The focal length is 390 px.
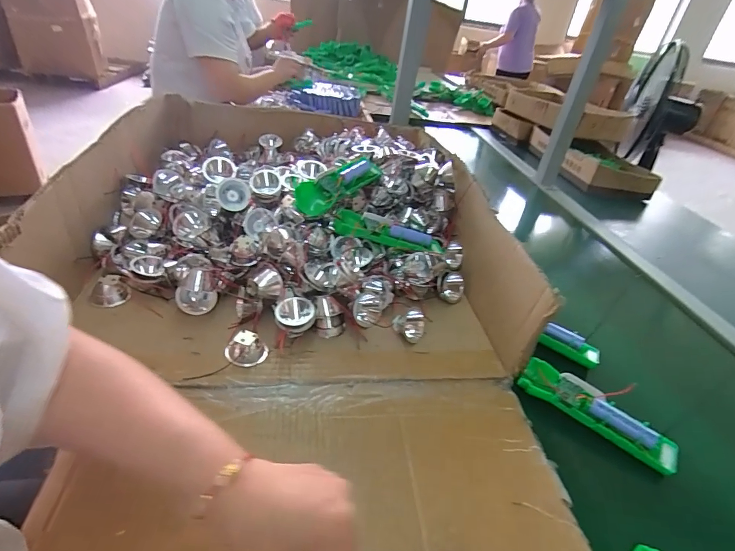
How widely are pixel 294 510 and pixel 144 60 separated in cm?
228.1

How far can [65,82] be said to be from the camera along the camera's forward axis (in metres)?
1.79

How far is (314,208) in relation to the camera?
0.51 m

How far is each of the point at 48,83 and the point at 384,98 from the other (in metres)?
1.55

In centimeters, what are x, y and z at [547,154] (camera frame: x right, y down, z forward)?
(44.0, -29.5, 96.2)

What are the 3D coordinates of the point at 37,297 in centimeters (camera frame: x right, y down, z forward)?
(-20.9, 1.4, 24.9)

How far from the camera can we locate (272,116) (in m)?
0.70

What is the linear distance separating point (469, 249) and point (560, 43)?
2409 millimetres

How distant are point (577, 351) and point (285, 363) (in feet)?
1.20

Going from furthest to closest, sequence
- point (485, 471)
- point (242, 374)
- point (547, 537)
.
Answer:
point (242, 374) → point (485, 471) → point (547, 537)

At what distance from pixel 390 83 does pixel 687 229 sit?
1010 millimetres

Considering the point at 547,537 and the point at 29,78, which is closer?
the point at 547,537

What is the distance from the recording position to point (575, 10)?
206.6cm

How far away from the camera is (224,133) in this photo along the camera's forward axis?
0.69 metres

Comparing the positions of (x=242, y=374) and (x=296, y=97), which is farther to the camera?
(x=296, y=97)

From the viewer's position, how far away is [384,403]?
41.3 centimetres

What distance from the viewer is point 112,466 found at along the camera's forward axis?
314mm

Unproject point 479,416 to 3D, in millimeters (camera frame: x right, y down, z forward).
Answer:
(116, 147, 410)

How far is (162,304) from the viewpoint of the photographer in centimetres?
45.4

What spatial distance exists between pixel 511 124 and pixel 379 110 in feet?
1.35

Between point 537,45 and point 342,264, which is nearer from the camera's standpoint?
point 342,264

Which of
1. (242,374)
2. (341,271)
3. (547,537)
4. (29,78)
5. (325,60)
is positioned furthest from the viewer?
(29,78)

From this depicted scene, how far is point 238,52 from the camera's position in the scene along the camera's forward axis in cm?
85.5
